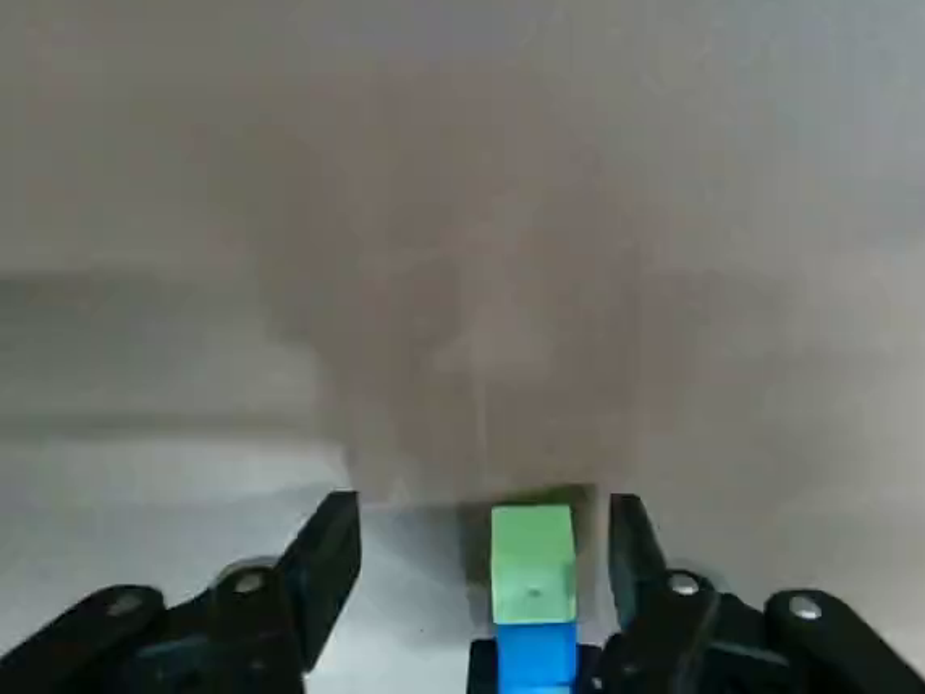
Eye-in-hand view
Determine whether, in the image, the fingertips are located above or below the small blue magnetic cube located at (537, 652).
Above.
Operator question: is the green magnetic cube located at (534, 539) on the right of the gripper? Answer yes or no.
Yes.
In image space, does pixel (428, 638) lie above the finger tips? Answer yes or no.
No.
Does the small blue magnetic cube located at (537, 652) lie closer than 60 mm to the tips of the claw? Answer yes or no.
Yes.
